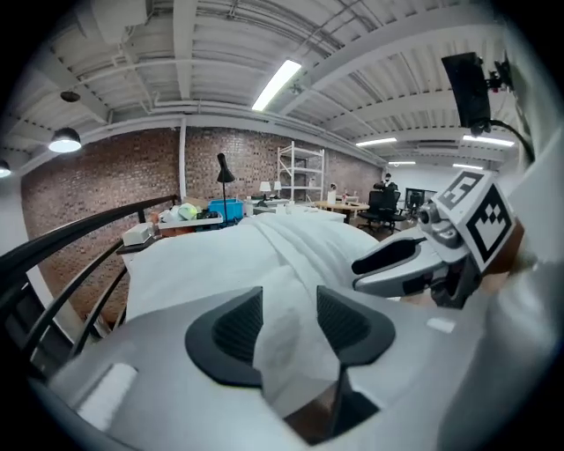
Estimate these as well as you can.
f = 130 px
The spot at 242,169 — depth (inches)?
109.2 inches
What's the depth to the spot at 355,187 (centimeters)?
492.2 centimeters
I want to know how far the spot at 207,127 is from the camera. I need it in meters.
2.189 meters
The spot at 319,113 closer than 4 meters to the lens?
yes
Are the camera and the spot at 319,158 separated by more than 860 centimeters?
no
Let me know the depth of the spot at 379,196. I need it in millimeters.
2940 millimeters
